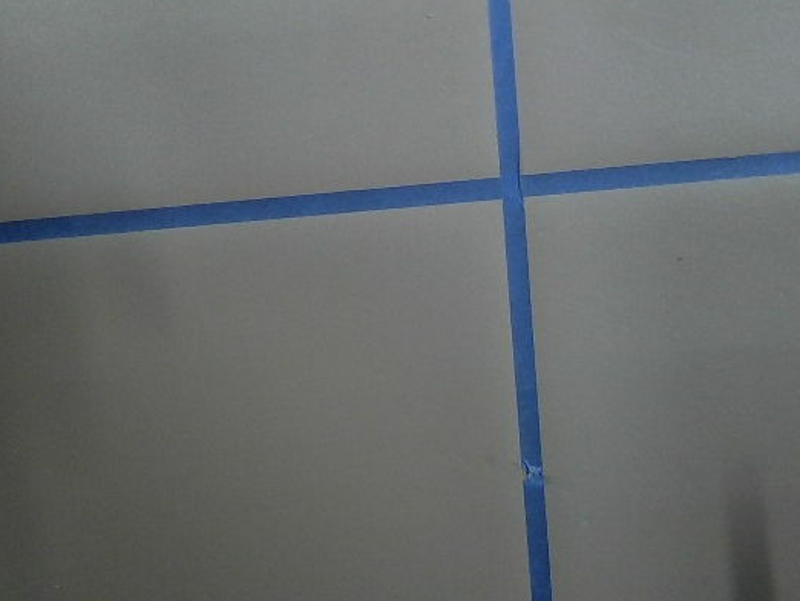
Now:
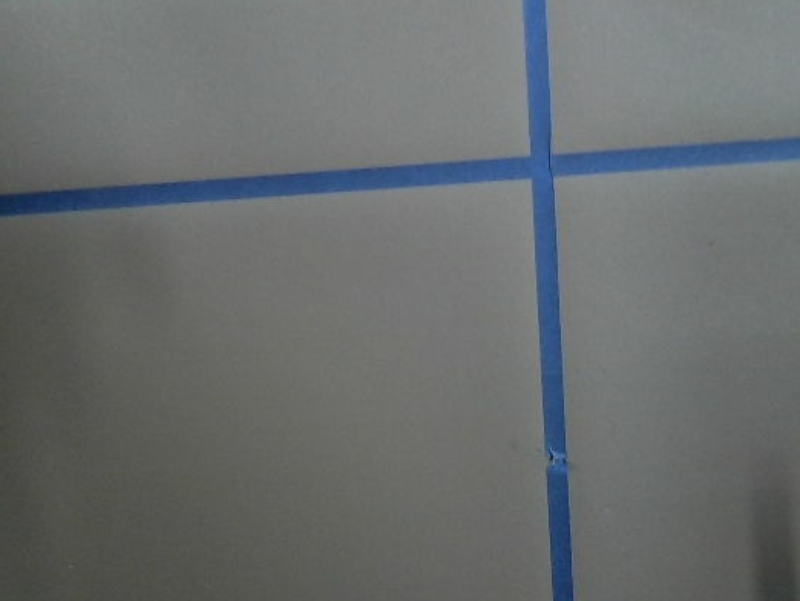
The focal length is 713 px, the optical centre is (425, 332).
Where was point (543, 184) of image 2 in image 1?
[513, 204]
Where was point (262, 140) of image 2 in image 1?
[241, 166]
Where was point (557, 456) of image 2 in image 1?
[533, 469]
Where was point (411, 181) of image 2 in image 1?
[385, 203]
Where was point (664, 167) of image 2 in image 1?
[631, 186]
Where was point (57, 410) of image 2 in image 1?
[47, 430]
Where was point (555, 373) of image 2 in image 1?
[530, 388]
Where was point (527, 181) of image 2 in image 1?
[498, 202]
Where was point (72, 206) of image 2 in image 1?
[59, 233]
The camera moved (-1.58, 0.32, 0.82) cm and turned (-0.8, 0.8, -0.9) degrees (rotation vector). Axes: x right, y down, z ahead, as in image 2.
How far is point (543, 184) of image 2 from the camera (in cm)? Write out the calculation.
Same point in image 1: (513, 204)
Lens distortion: small
With the camera's turn undone = (513, 204) rotated by (0.8, -0.8, 0.9) degrees = (505, 195)
Shift in x = 505 - 543 = -38 px
Pixels from centre = 505 - 425 = 80 px
Depth = (focal length · move right - pixels from centre · move ahead) / shift = (713 · (-1.58) - 80 · 0.82) / (-38) = (-1126.54 - 65.6) / (-38) = -1192.14 / (-38) = 31.4 cm
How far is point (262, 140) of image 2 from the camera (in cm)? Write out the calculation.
Same point in image 1: (241, 166)
Lens distortion: small
With the camera's turn undone = (241, 166) rotated by (0.8, -0.8, 0.9) degrees = (232, 152)
Shift in x = 232 - 262 = -30 px
Pixels from centre = 232 - 425 = -193 px
Depth = (focal length · move right - pixels from centre · move ahead) / shift = (713 · (-1.58) - (-193) · 0.82) / (-30) = (-1126.54 - (-158.26)) / (-30) = -968.28 / (-30) = 32.3 cm
